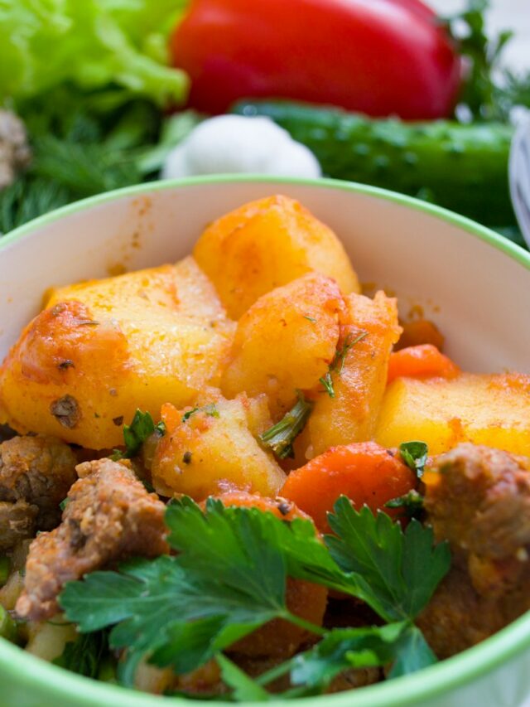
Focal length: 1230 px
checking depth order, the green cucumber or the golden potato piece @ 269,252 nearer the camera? golden potato piece
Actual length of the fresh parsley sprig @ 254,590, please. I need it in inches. 2.8
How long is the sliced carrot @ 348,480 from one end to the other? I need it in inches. 1.1
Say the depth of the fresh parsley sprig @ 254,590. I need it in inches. 8.9
